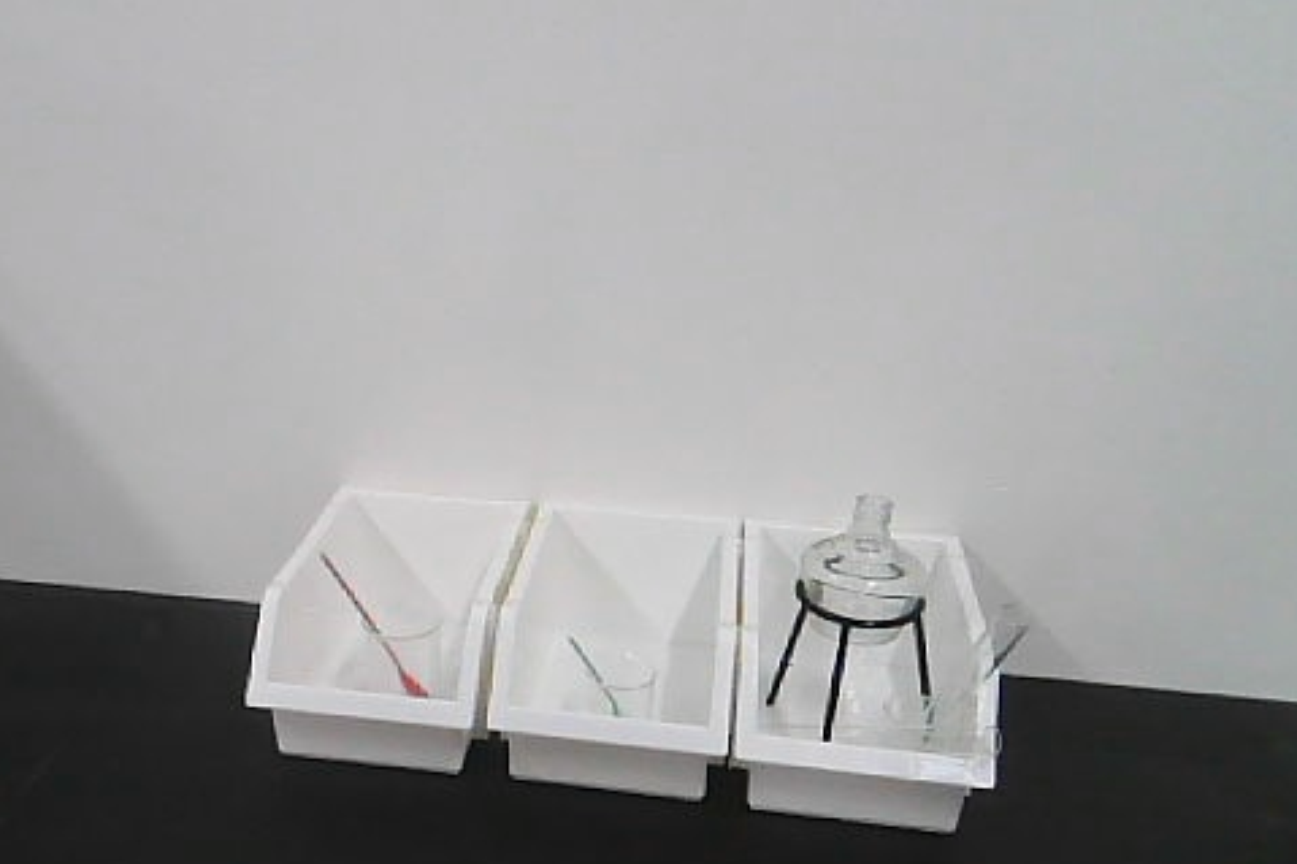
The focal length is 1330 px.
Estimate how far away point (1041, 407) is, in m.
0.947
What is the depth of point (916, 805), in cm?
84.1
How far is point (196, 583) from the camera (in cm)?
112.8
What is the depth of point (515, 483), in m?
1.040
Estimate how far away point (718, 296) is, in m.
0.950
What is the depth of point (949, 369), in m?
0.945
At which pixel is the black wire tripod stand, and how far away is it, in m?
(832, 692), 0.983 m
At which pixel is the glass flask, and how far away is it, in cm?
(867, 578), 84.7 cm
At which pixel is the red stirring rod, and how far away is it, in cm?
(412, 686), 99.2 cm
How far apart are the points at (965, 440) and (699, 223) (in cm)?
24.9
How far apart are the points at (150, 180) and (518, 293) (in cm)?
28.9
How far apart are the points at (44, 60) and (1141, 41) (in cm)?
75.2
